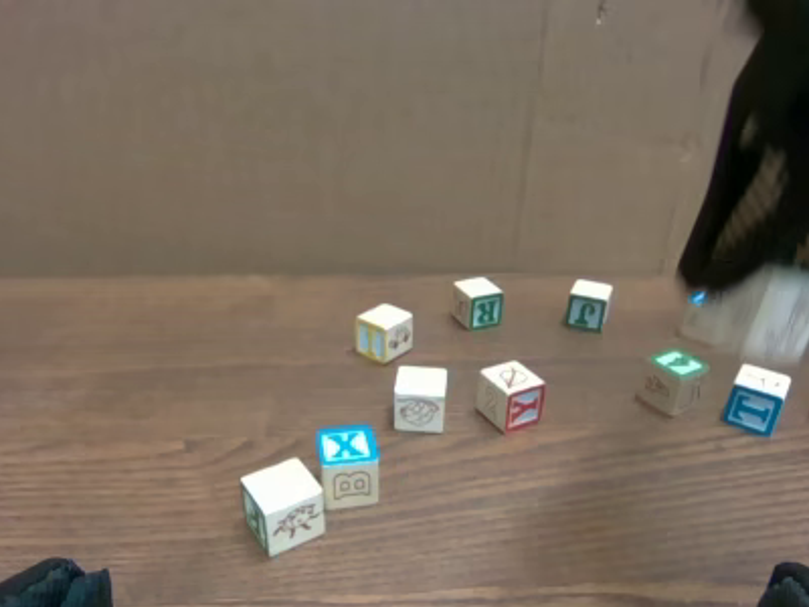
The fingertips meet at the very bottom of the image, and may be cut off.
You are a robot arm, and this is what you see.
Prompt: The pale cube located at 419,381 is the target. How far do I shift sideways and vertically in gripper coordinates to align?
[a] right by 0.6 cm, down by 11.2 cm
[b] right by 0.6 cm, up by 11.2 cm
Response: [a]

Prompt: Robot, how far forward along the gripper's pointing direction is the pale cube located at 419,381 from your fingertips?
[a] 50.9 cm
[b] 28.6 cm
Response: [b]

